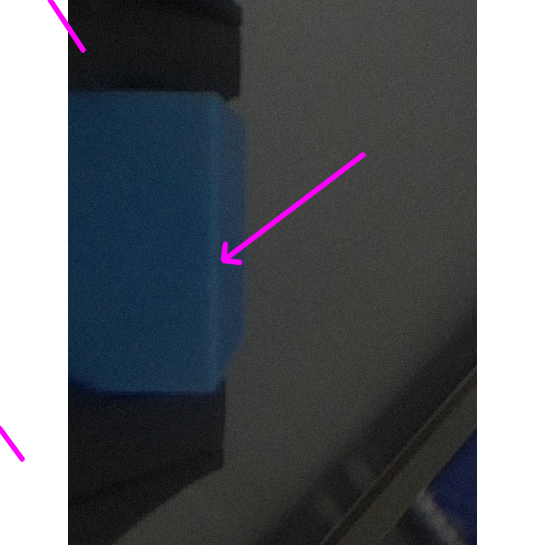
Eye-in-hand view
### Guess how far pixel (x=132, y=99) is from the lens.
Approximately 0.11 m

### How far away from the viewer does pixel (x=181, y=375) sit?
Approximately 0.11 m

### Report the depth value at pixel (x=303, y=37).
Approximately 1.31 m

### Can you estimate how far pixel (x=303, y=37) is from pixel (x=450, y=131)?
Approximately 0.31 m

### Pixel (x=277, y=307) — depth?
Approximately 1.38 m

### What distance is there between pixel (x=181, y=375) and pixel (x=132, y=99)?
Approximately 0.03 m

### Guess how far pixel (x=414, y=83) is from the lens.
Approximately 1.38 m

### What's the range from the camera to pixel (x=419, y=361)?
Approximately 1.58 m

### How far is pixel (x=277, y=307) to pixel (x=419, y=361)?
Approximately 0.35 m

